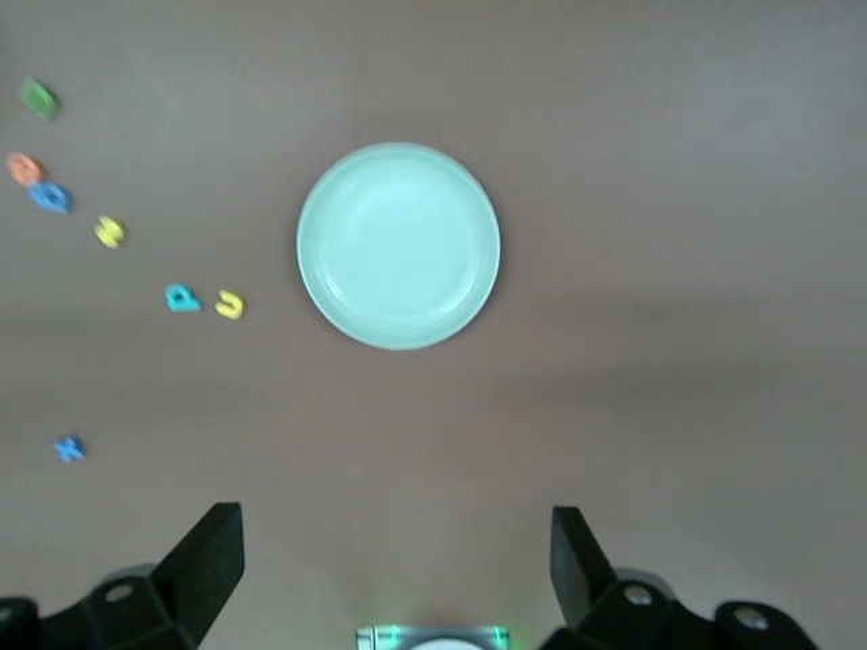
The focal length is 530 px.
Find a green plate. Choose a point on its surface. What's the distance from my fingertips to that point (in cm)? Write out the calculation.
Where the fingertips would meet: at (402, 517), depth: about 16.4 cm
Green plate: at (398, 245), depth: about 53.0 cm
Forward = object depth - fingertip depth = 53.0 - 16.4 = 36.6 cm
Right of the fingertips: about -2.8 cm
Down from the fingertips: about -14.2 cm
Distance = sqrt(forward^2 + right^2 + down^2) = sqrt(36.6^2 + (-2.8)^2 + (-14.2)^2) = 39.4 cm
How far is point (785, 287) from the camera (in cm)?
54.4
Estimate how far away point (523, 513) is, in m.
0.619
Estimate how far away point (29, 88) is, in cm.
49.2
